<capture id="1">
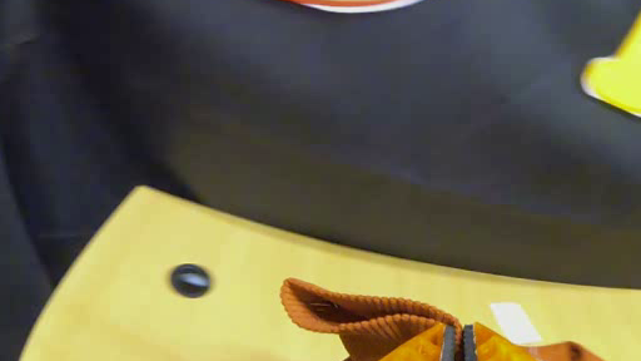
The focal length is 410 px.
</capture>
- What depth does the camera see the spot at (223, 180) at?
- 51.3 centimetres
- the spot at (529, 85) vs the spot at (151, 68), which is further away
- The spot at (151, 68)
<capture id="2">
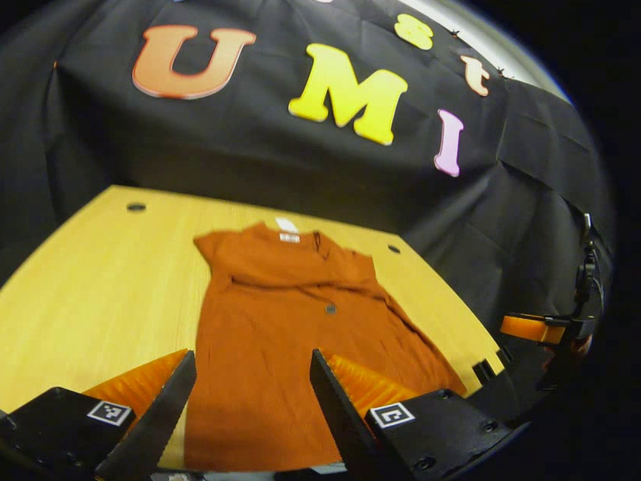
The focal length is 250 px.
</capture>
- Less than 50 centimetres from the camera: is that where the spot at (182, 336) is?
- Yes
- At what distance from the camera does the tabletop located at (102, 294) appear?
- 23.7 centimetres
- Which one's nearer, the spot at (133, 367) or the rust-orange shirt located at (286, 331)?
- The spot at (133, 367)
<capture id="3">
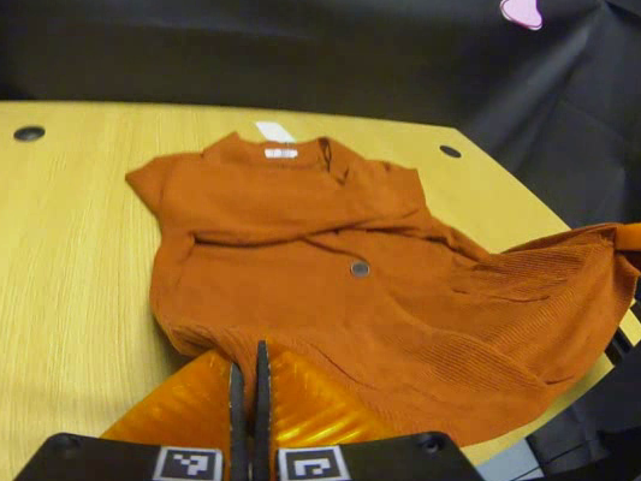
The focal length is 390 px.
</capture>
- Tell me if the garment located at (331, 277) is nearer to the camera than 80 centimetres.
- Yes
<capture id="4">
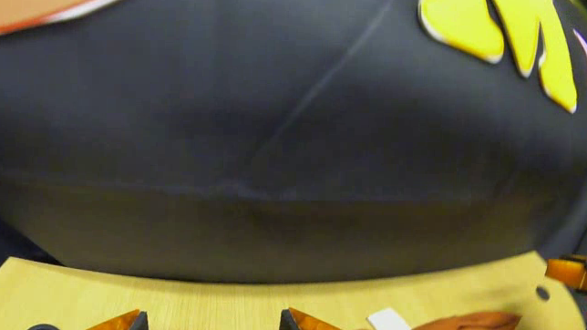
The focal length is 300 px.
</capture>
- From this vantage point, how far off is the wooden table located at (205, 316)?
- 30.1 centimetres
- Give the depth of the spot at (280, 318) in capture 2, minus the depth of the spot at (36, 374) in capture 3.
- 12.6 centimetres
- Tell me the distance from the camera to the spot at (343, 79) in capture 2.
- 60.3 centimetres
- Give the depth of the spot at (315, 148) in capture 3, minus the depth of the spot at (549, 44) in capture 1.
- 28.6 centimetres
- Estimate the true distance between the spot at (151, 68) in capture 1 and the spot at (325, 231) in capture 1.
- 32.2 centimetres
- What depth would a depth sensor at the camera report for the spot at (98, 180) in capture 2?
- 50.4 centimetres
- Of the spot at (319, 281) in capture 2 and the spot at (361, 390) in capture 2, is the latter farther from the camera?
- No
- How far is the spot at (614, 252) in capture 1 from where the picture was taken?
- 47.5 centimetres
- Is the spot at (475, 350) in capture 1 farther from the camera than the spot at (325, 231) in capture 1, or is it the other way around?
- The spot at (325, 231) in capture 1
